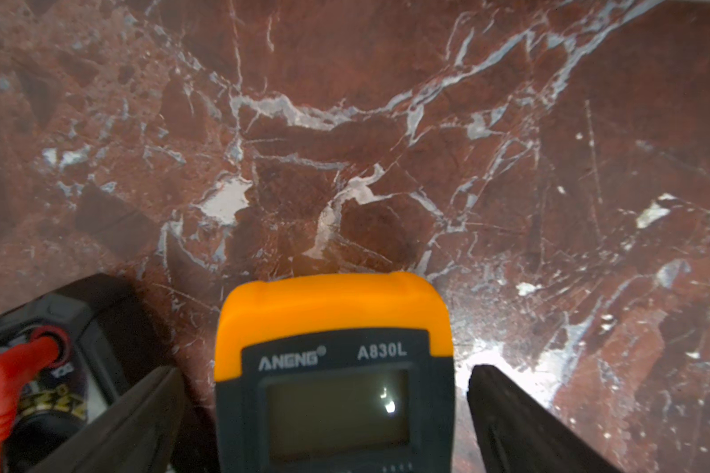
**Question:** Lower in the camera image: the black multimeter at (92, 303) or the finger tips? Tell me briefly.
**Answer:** The finger tips are lower in the camera image.

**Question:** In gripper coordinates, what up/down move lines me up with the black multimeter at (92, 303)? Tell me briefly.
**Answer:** You'd move 2.0cm up.

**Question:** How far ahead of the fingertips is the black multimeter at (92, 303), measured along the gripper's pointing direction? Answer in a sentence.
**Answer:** Moving straight along its axis, the tool tip reaches the level of the black multimeter at (92, 303) after 1.1cm.

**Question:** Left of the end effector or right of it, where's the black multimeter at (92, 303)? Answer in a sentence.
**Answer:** The lateral correction needed for the black multimeter at (92, 303) is to the left.

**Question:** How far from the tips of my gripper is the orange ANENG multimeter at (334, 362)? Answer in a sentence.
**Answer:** Distance from the claw tips to the orange ANENG multimeter at (334, 362) is estimated at 1.7cm.

